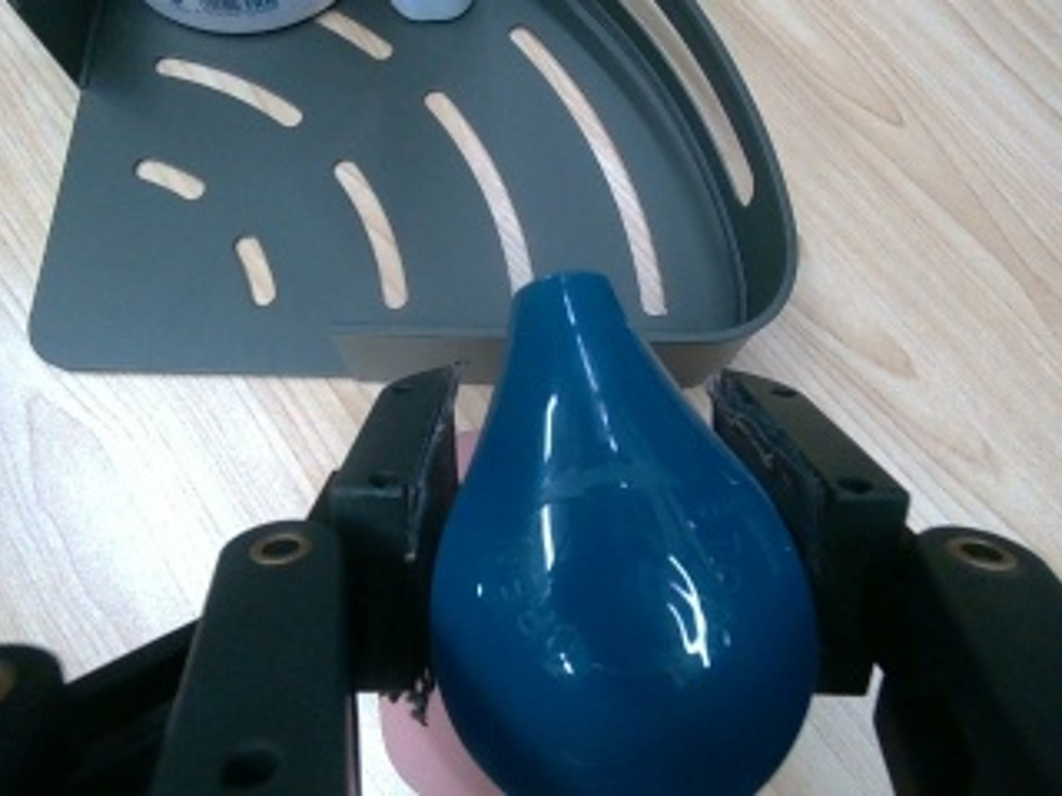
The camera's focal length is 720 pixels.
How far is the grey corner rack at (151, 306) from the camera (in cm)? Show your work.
Actual size ≈ 22.4 cm
Edge pixels: (61, 192), (784, 192)
Apparent size = 784 − 61 = 723 px
Depth = focal length × actual size ÷ apparent size = 720 × 22.4 ÷ 723 = 22.3 cm
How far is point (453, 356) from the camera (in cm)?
19.7
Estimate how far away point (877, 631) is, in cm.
7.6
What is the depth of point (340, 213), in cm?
23.4
